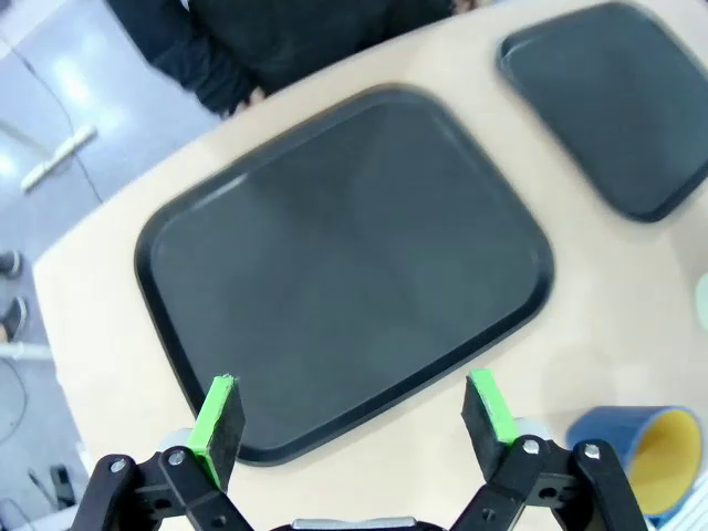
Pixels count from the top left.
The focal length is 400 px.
Depth ordering question: the mug at <647, 459> in front of the spot at <573, 96> relative to the camera? (yes/no)
Yes
If I'm looking through this camera, how far away is the spot at <483, 256>? Roughly is fine. Tell me briefly.
The range from the camera to the spot at <483, 256> is 34 cm.
depth of the spot at <139, 114>
Roughly is fine. Tell me briefly.
Looking through the camera, the spot at <139, 114> is about 145 cm away.
Looking at this photo, what's the depth of the spot at <387, 376>? Roughly is fine. Tell me briefly.
Seen from the camera, the spot at <387, 376> lies at a depth of 32 cm.
